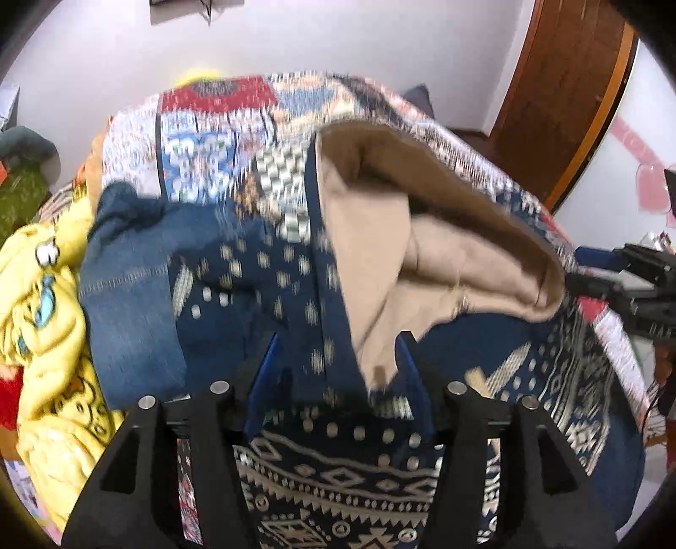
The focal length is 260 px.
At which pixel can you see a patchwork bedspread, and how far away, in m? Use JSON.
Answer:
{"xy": [219, 126], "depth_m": 0.352}

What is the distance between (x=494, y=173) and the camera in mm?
425

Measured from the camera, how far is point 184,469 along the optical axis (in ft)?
0.455

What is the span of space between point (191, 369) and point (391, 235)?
0.592ft

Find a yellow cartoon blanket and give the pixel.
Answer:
(37, 295)

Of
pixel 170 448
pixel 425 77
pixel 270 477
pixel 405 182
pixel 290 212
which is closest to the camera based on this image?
pixel 170 448

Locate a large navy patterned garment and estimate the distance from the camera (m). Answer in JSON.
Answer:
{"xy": [262, 288], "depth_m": 0.184}

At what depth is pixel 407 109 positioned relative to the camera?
1.806ft

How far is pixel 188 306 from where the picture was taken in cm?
19.6

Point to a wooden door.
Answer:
(562,85)

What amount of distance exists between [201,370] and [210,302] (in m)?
0.060

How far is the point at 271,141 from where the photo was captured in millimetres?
363

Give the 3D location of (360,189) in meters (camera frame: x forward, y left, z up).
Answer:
(0.178, -0.016, 0.059)

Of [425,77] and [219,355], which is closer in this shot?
[219,355]

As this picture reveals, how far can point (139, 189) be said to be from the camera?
0.895 ft

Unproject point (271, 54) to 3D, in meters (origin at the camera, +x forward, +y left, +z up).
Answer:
(0.837, 0.303, 0.990)

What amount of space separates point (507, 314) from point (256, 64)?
4.239 ft

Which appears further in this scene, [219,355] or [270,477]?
[219,355]

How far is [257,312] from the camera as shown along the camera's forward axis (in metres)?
0.191

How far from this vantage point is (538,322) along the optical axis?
202 mm

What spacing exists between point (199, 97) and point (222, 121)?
100mm
